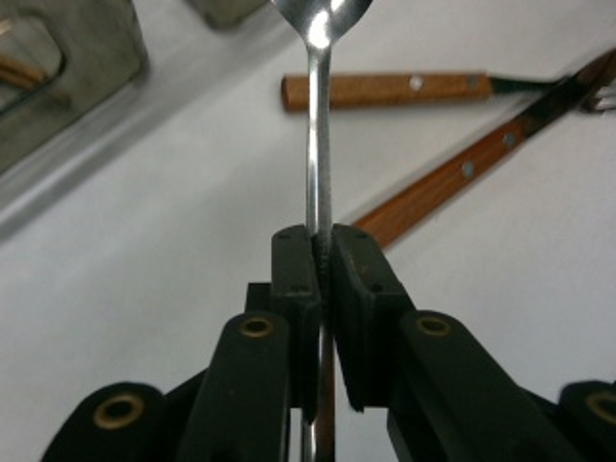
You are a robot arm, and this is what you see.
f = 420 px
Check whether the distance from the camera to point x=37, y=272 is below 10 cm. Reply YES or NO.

NO

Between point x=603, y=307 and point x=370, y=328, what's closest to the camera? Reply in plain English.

In the comparison between point x=603, y=307 and point x=370, y=328, the closer to the camera is point x=370, y=328.

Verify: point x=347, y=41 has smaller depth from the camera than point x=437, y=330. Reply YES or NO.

NO

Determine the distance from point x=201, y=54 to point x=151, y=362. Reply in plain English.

The distance of point x=201, y=54 from point x=151, y=362 is about 14.0 cm.

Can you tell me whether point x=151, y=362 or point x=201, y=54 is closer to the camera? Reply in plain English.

Of point x=151, y=362 and point x=201, y=54, the one in front from the camera's view is point x=151, y=362.

